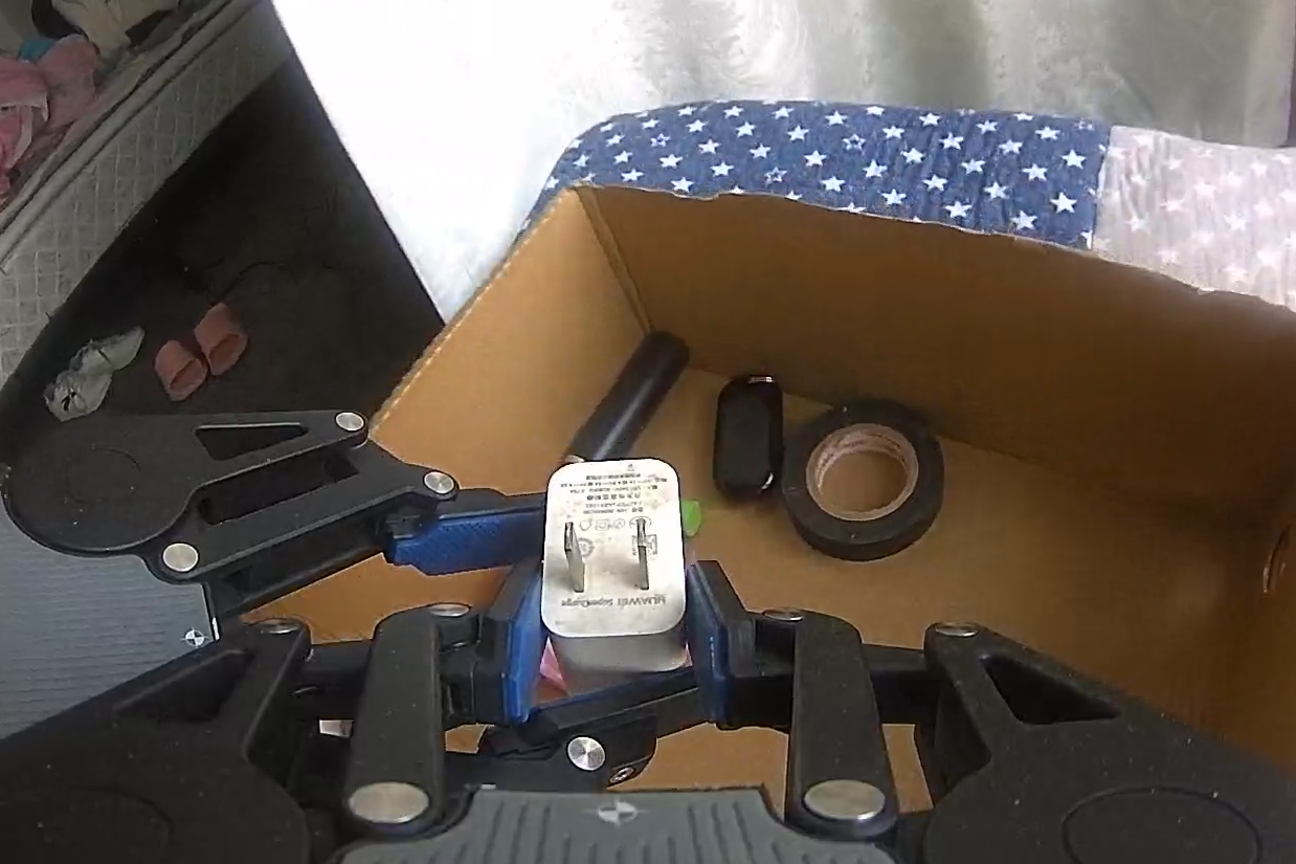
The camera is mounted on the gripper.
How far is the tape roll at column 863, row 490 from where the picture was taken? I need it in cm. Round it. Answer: 31 centimetres.
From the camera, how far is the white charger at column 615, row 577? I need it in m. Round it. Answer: 0.13 metres.
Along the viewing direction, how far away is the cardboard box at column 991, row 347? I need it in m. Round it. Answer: 0.25 metres.
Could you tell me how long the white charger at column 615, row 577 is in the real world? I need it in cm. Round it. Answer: 4 centimetres.
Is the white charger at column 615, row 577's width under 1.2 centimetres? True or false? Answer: False.
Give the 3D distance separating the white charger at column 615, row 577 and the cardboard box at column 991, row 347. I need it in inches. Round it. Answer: 7 inches.
